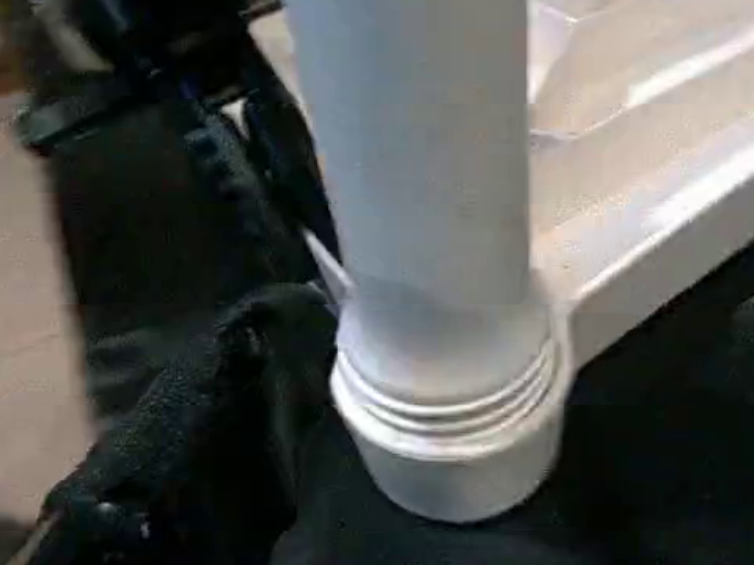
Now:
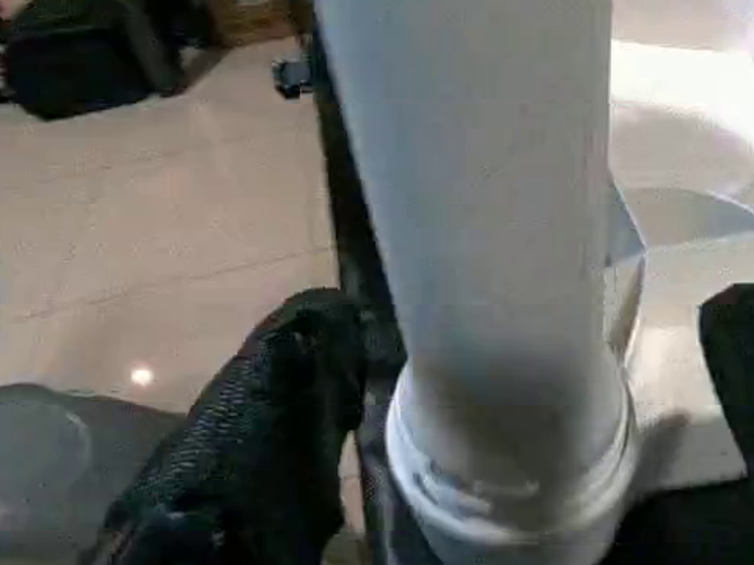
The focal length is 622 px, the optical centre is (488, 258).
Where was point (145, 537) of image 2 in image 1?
on the gripper
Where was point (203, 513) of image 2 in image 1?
on the gripper
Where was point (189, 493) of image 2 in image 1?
on the gripper
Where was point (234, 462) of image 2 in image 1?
on the gripper
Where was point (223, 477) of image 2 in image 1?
on the gripper
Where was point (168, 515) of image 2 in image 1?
on the gripper
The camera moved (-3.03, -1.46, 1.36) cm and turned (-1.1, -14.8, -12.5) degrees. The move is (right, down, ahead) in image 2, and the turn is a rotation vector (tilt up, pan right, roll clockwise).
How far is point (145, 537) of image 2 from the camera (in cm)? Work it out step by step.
In image 1: it moves with the camera, so can't triangulate
Estimated depth ≈ 5.2 cm
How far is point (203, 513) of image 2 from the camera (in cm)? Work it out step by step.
In image 1: it moves with the camera, so can't triangulate
Estimated depth ≈ 5.4 cm
